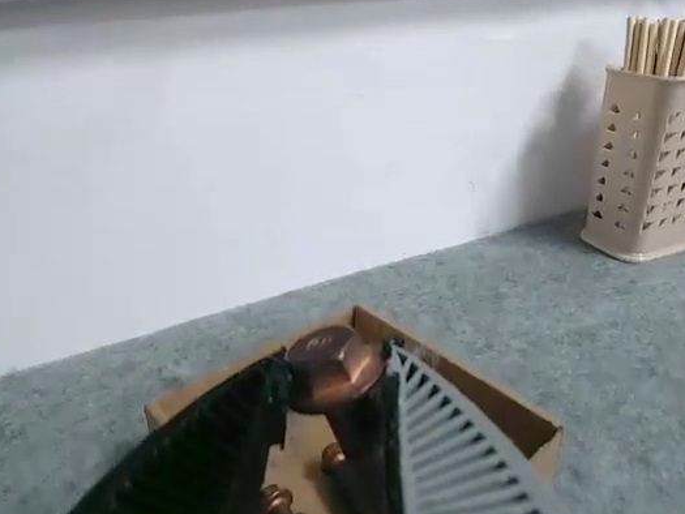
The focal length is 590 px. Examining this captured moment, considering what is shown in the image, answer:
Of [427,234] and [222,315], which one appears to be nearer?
[222,315]

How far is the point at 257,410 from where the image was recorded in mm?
106

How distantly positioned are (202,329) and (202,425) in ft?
1.24

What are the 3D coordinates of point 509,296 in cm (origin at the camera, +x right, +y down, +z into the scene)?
(14.1, 3.4, 50.4)

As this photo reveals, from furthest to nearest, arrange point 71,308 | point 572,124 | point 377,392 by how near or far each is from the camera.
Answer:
point 572,124 → point 71,308 → point 377,392

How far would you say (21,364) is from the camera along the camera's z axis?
42.4 cm

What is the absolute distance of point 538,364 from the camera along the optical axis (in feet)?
1.36

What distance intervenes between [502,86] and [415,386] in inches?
19.67

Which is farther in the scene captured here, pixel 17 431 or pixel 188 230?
pixel 188 230

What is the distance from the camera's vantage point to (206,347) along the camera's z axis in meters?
0.45

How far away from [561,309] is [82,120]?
0.38 m

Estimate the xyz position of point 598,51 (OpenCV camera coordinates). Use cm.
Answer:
(25.1, -20.1, 59.6)

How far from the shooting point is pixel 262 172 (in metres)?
0.46

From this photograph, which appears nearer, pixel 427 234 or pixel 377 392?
pixel 377 392

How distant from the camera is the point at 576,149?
63.4 cm

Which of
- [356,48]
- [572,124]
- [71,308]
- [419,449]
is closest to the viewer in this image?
[419,449]

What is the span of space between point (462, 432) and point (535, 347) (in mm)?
366

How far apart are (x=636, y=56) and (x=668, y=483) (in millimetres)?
391

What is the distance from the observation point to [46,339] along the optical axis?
1.397ft

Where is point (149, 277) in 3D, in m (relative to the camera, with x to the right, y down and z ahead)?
(-0.149, 0.016, 0.448)

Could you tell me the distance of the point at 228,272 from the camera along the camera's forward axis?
48.1 cm

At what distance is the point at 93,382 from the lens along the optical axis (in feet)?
1.34
